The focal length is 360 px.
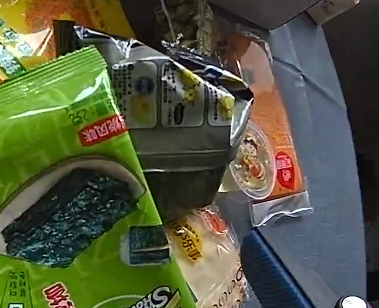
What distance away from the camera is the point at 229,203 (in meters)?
0.23

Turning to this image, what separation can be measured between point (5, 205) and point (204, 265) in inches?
4.13

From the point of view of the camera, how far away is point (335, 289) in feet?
1.02

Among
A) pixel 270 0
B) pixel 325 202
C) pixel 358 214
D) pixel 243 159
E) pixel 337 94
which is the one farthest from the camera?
pixel 337 94

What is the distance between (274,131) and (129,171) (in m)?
0.17

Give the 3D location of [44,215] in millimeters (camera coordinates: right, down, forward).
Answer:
(-45, 20, 106)

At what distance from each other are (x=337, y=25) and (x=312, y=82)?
1.466ft

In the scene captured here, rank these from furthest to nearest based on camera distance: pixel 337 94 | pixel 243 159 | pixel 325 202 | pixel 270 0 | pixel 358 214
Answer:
pixel 337 94 → pixel 358 214 → pixel 325 202 → pixel 270 0 → pixel 243 159

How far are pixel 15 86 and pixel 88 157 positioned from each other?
0.111 ft

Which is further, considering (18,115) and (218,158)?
(218,158)

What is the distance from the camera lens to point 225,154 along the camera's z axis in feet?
0.48

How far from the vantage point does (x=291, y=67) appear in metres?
0.35

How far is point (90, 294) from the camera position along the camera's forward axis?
11.3 cm

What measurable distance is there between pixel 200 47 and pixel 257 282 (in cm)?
13.4

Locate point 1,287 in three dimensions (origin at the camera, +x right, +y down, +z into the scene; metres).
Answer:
(-0.058, 0.045, 0.099)

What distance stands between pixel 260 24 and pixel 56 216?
0.951 feet

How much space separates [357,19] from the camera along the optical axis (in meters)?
0.70

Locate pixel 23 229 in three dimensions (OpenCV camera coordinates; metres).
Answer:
(-0.051, 0.025, 0.103)

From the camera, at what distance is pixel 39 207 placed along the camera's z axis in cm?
10.5

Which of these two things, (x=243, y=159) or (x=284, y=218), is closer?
(x=243, y=159)

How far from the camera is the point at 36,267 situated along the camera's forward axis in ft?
0.34

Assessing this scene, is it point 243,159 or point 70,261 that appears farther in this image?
point 243,159

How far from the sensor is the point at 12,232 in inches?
4.00
